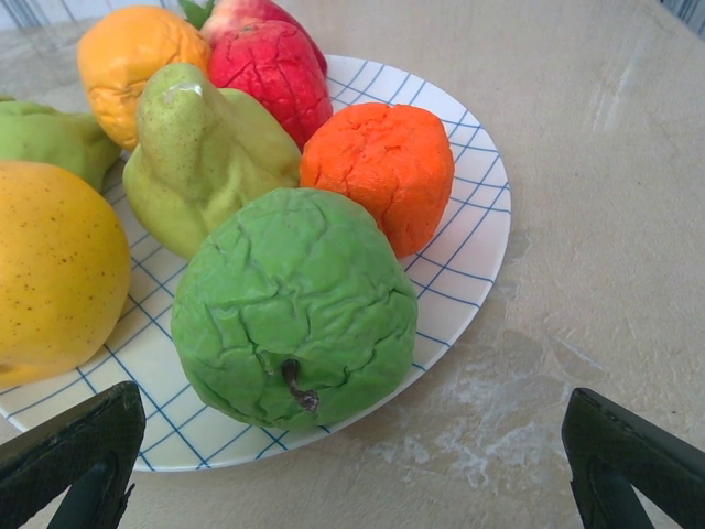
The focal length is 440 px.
Which is at a greater distance from the camera, the plate seen at x=468, y=248 or point x=220, y=446?
the plate seen at x=468, y=248
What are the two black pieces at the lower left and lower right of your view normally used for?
Gripping and holding objects
which one closer to camera, point x=22, y=427 or point x=30, y=317?
point x=30, y=317
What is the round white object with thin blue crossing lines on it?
It is a plate.
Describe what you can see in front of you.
Several colourful, mostly wrinkled artificial-looking fruits sit on a white and blue dish on a beige surface, with two dark gripper fingers at the bottom edges of the view.
